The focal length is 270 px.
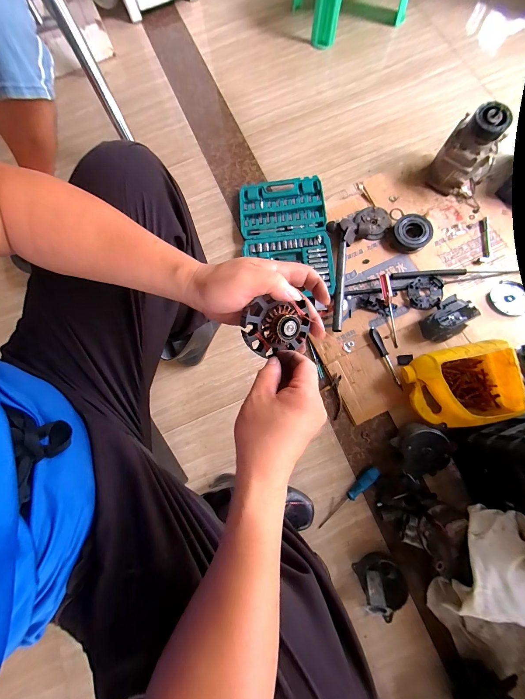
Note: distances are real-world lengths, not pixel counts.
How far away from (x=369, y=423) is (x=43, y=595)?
2.154 ft

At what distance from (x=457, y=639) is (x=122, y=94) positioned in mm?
1876

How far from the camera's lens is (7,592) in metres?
0.214

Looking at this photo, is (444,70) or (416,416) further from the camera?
(444,70)

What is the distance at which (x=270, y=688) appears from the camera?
201 millimetres

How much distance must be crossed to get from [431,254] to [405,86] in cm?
69.6

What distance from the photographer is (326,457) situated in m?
0.680

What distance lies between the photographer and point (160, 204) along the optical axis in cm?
35.0

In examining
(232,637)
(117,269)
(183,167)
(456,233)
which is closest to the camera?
(232,637)

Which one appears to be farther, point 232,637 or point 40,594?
point 40,594

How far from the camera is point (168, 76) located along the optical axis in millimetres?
1035

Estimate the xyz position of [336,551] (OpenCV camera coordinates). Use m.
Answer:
(0.174, 0.478, 0.638)

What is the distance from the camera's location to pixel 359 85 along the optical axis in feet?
3.192

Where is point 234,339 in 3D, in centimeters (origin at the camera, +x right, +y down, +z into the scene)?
(-7.9, -2.6, 76.3)

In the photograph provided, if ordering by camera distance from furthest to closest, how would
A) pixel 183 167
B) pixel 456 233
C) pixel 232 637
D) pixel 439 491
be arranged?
pixel 183 167 > pixel 456 233 > pixel 439 491 > pixel 232 637

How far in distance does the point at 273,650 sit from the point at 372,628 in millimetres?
626

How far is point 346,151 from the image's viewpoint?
35.24 inches

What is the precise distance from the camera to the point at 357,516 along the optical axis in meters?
0.652

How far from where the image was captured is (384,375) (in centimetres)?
70.1

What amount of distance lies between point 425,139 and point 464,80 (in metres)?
0.314

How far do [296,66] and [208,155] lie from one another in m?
0.517

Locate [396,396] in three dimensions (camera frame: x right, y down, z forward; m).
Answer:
(0.343, 0.122, 0.690)

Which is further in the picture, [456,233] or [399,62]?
[399,62]
